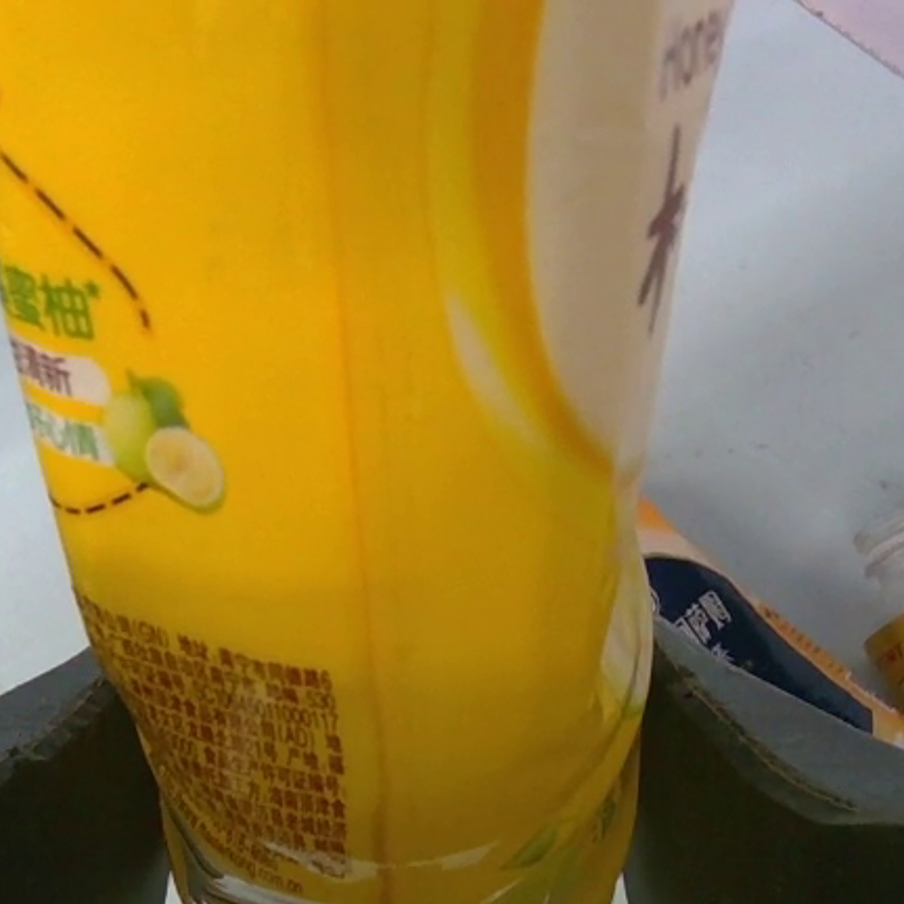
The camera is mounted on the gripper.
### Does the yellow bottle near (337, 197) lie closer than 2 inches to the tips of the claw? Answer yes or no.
No.

